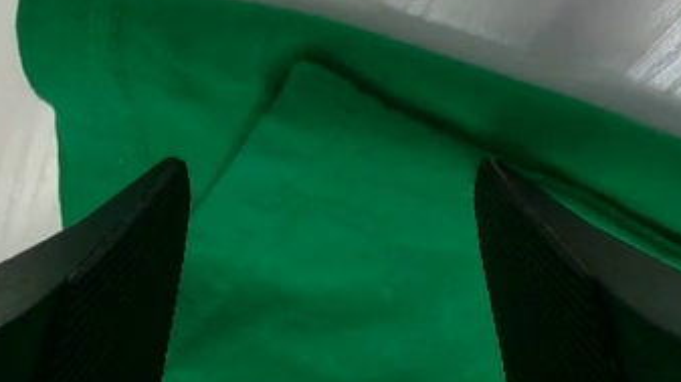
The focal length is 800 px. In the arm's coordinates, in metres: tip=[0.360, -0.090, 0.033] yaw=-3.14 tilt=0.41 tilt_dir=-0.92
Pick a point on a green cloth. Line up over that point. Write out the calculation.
Green cloth: at (366, 304)
Spot straight below the gripper: (350, 135)
Offset right in the image ≈ 0.004 m
Offset up in the image ≈ -0.051 m
Image right, in the arm's axes = (cos(yaw), sin(yaw)) = (cos(-3.14), sin(-3.14)) = (-1.000, -0.002)
Image up, in the arm's axes = (-sin(yaw), cos(yaw)) = (0.002, -1.000)
Move = offset right × image right + offset up × image up = 0.004 × (-1.000, -0.002) + (-0.051) × (0.002, -1.000) = (-0.004, 0.051) m
Goal = tip + move = (0.360, -0.090) + (-0.004, 0.051) = (0.356, -0.039) m
Length of the move = √((-0.004)² + 0.051²) = 0.051 m
Lined up to begin with (within 0.02 m)? 0.051 ≥ 0.02, so no
